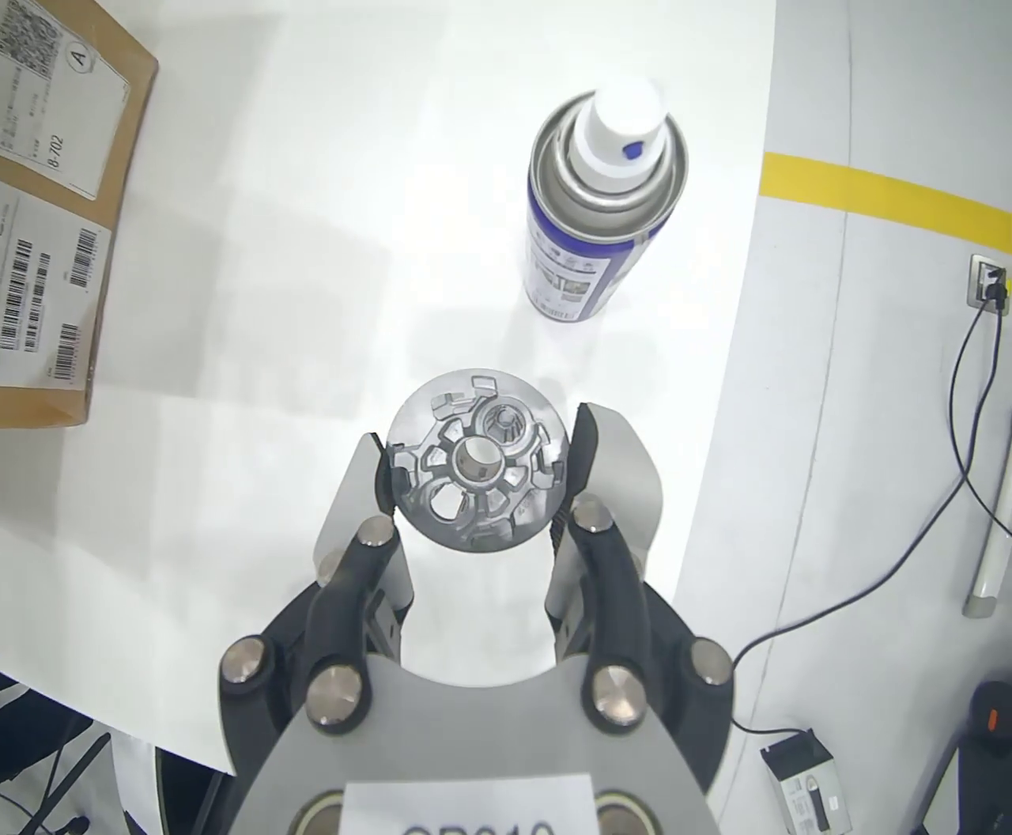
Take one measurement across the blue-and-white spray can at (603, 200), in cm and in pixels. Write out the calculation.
True size: about 3.9 cm
Opposite edges: (528, 198), (677, 203)
Size in pixels = sqrt((677 - 528)^2 + (203 - 198)^2) = 149 px
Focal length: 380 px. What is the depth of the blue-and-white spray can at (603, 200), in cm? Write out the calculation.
Depth = focal length * true size / size in pixels = 380 * 3.9 / 149 = 9.9 cm
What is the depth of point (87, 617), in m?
0.241
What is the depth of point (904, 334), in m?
0.744
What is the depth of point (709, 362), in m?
0.187
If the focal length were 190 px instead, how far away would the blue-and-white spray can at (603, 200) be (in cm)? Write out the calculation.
Depth = focal length * true size / size in pixels = 190 * 3.9 / 149 = 5.0 cm
